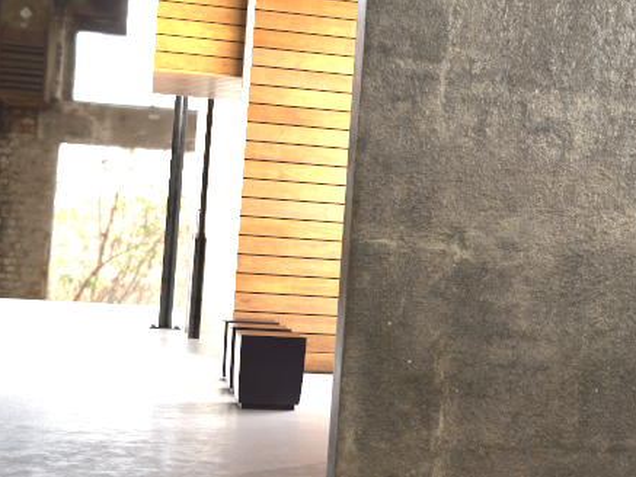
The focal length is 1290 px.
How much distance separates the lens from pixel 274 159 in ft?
30.4

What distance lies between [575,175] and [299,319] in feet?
20.3

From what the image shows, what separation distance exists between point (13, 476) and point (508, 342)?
84.5 inches

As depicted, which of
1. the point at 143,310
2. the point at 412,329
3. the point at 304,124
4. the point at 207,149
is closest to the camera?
the point at 412,329

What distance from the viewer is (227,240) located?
13.4 meters

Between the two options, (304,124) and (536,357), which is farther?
(304,124)

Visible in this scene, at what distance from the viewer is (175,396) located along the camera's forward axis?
7368 millimetres

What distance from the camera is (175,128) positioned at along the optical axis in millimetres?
14059

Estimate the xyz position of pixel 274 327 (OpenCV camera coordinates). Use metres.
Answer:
(-0.25, 0.53, 7.84)

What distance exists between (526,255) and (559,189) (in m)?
0.19

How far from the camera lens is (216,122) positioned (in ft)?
43.5

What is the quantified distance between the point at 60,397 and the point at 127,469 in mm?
2290

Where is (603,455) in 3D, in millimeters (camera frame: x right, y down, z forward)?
(712, 547, 3185)

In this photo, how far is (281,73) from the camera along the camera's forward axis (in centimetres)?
927

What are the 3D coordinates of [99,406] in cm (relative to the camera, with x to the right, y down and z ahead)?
(-109, 84, 672)

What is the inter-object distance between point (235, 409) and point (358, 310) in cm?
386

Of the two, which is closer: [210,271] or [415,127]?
[415,127]

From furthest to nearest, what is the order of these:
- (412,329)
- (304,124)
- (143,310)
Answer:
(143,310) → (304,124) → (412,329)

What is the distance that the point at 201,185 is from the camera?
12.6 meters

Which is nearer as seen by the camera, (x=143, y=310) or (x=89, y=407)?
(x=89, y=407)

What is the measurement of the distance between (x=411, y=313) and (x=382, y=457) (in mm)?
351

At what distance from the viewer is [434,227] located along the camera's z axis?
314 cm

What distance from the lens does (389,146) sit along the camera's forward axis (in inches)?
123
